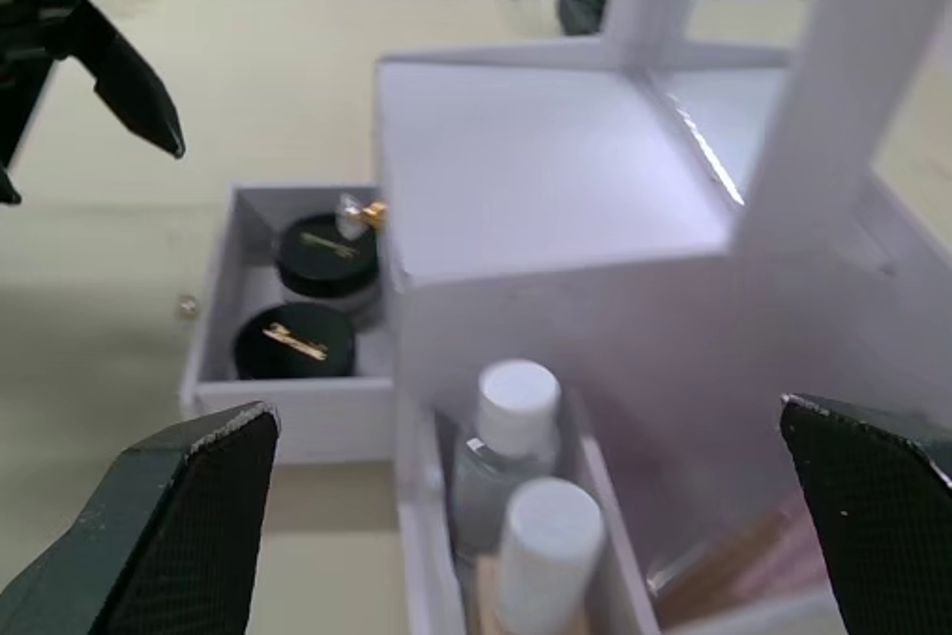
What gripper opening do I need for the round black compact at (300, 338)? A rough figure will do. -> 5 centimetres.
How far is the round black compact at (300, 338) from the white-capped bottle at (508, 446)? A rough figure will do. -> 13 centimetres.
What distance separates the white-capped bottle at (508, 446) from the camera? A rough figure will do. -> 24 centimetres.
